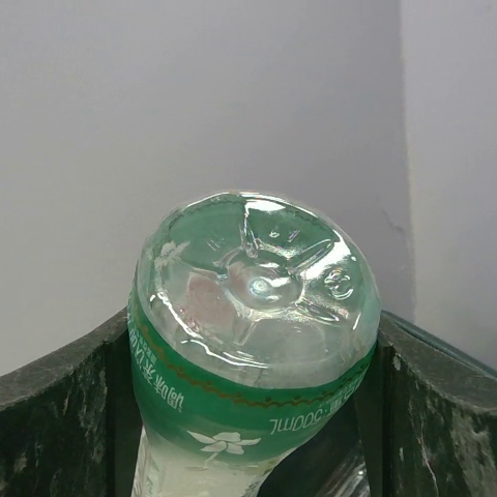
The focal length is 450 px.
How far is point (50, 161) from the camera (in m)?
0.353
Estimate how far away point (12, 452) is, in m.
0.061
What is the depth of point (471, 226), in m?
0.457
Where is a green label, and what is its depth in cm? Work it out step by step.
Position in the image: (223, 418)
Edge pixels: (133, 365), (333, 414)
Apparent size = √((333 − 133)² + (414 − 365)²) = 206 px
True size ≈ 4.7 cm
Distance = focal length × true size ÷ apparent size = 450 × 4.7 ÷ 206 = 10.3 cm
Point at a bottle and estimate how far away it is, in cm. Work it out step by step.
Position in the image: (253, 308)
Edge pixels: (130, 344), (374, 344)
Apparent size = 374 − 130 = 244 px
True size ≈ 5.7 cm
Distance = focal length × true size ÷ apparent size = 450 × 5.7 ÷ 244 = 10.5 cm
